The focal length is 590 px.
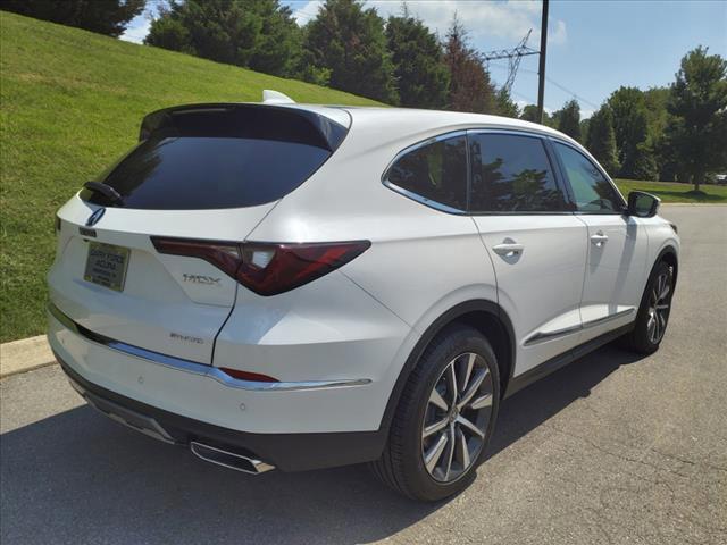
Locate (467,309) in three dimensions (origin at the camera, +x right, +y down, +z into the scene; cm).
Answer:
(46, 16, 261)

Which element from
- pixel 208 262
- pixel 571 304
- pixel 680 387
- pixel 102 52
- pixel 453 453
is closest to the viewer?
pixel 208 262

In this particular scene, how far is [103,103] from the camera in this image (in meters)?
10.8

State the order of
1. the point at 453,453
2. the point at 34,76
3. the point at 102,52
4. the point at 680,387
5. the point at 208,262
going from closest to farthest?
the point at 208,262 → the point at 453,453 → the point at 680,387 → the point at 34,76 → the point at 102,52

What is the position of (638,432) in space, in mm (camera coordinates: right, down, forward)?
(1619, 938, 3496)

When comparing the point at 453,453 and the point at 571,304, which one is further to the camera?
the point at 571,304

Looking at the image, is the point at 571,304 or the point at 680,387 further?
the point at 680,387

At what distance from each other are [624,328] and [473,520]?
7.59ft

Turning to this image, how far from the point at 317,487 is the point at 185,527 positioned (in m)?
0.63

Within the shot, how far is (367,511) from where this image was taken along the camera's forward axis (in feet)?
8.87

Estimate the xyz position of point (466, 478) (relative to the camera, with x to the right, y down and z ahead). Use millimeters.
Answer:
(494, 991, 2857)

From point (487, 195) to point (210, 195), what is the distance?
54.2 inches

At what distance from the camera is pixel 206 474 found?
2.99 metres

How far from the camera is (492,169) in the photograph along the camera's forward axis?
3.05 m

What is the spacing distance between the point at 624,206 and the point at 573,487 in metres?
2.20

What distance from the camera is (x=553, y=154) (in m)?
3.61

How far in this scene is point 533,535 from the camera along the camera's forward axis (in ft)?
8.38

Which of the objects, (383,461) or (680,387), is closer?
(383,461)

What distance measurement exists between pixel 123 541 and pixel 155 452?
731mm

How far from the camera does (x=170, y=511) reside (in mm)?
2689

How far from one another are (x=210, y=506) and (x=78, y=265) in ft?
4.10

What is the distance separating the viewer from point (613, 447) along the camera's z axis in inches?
130

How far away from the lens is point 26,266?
5.56 metres
